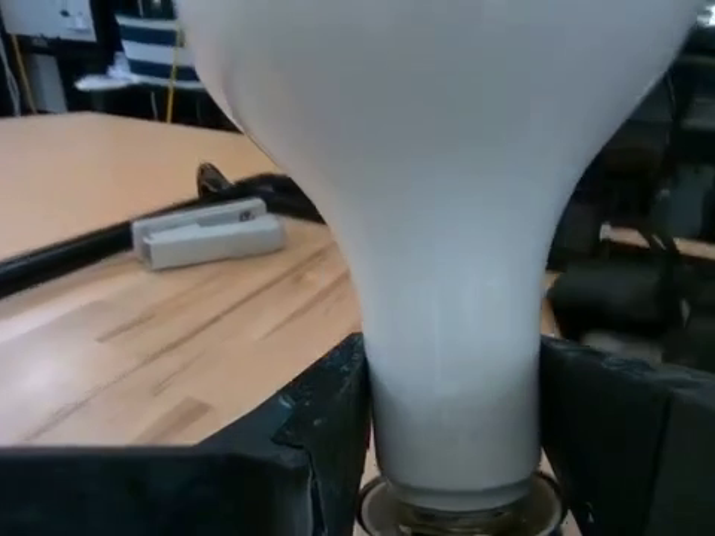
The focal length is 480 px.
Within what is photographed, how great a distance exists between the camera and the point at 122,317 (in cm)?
33.4

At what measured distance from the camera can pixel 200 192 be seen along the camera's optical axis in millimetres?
567

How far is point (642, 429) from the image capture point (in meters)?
0.061

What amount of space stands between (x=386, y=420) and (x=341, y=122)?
56mm

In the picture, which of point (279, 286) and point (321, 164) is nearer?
point (321, 164)

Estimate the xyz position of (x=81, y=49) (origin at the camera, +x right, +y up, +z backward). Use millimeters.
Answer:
(-1741, 1381, -3176)

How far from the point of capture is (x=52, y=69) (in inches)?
130.73

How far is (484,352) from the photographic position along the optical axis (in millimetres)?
81

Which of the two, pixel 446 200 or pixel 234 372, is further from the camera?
pixel 234 372

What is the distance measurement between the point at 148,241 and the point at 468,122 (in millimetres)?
374

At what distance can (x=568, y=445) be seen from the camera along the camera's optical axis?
82 millimetres

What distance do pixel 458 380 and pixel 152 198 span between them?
0.568 m

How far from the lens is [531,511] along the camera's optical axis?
0.092 meters

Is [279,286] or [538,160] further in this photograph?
[279,286]

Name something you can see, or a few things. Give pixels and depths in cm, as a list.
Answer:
- frosted white lightbulb [449,179]: 6.9 cm

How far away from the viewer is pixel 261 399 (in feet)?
0.862

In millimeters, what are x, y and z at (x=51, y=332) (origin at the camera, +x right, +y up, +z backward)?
(-191, -41, -314)
